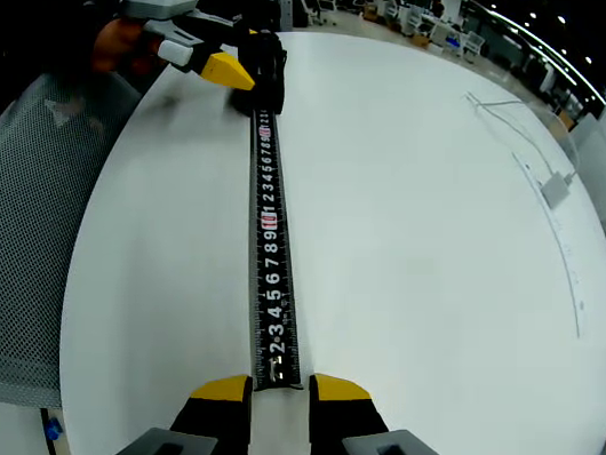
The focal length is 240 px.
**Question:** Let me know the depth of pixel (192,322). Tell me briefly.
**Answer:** 13.2 centimetres from the camera.

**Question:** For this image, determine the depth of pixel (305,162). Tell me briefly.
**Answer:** About 19.7 centimetres.

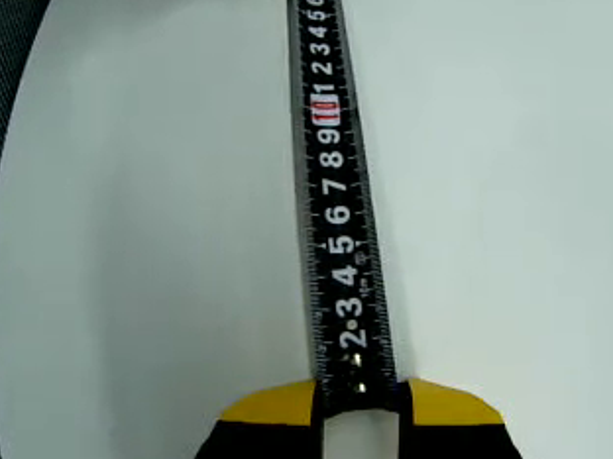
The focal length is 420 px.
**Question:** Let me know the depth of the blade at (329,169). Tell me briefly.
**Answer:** 13.1 centimetres from the camera.

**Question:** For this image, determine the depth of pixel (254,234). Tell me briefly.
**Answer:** About 15.0 centimetres.

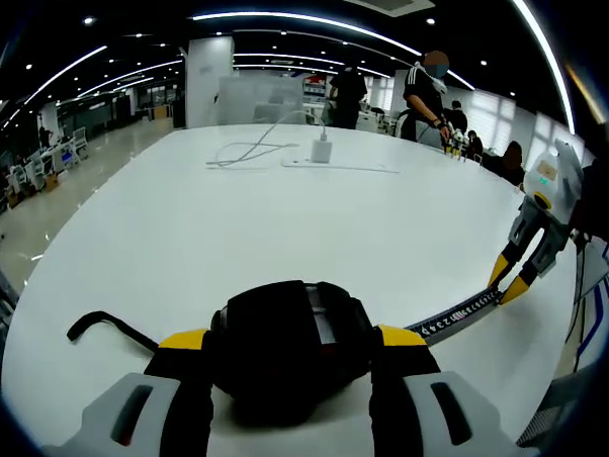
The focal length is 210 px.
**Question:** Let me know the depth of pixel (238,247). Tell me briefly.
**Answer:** 22.9 centimetres from the camera.

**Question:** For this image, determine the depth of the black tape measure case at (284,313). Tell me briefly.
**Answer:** About 7.9 centimetres.

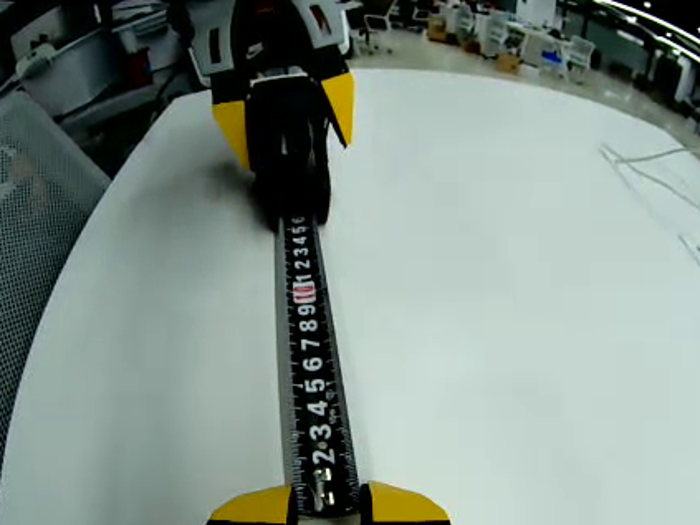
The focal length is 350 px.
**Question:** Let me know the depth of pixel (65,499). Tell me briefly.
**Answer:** 9.4 centimetres from the camera.

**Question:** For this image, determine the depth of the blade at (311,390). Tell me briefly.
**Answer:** About 13.3 centimetres.

